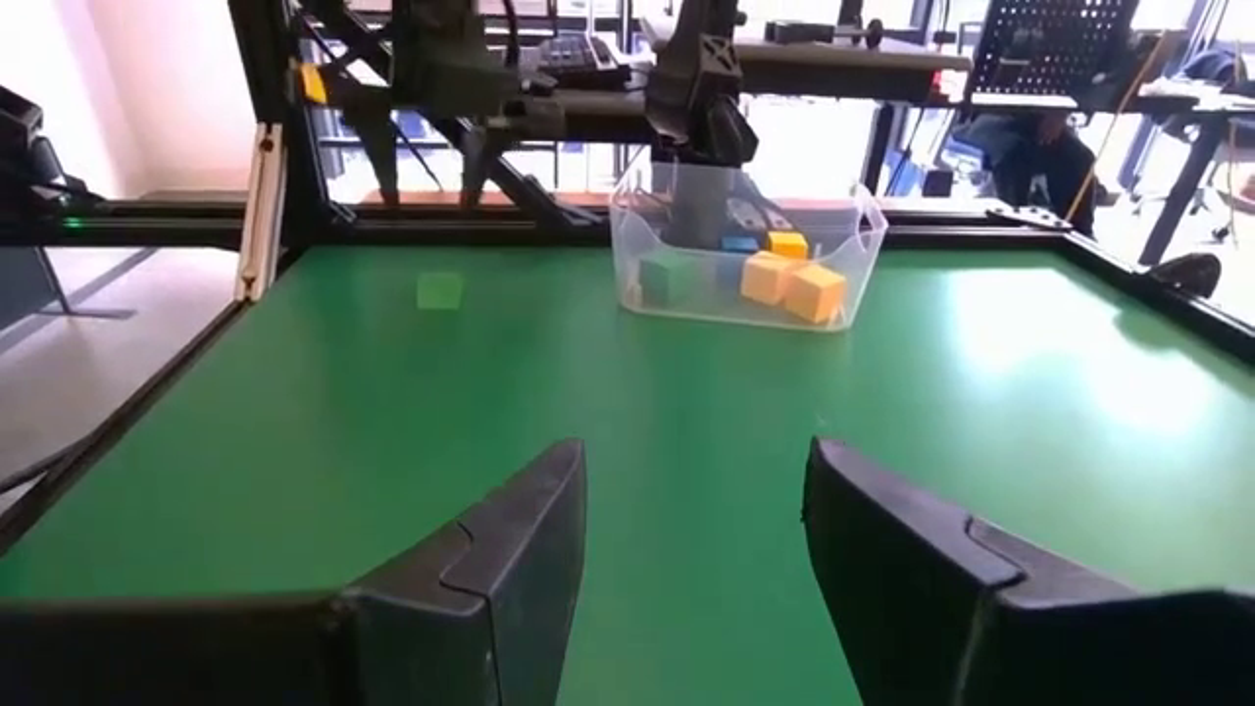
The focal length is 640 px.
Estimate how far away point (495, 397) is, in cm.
38.3
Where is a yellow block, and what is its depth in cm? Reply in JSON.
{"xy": [765, 277], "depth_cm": 45.9}
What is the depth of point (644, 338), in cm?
45.4
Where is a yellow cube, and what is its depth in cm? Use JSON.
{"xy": [816, 285], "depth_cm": 46.0}
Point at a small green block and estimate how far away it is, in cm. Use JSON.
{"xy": [669, 267], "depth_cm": 46.8}
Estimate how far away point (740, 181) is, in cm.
57.2
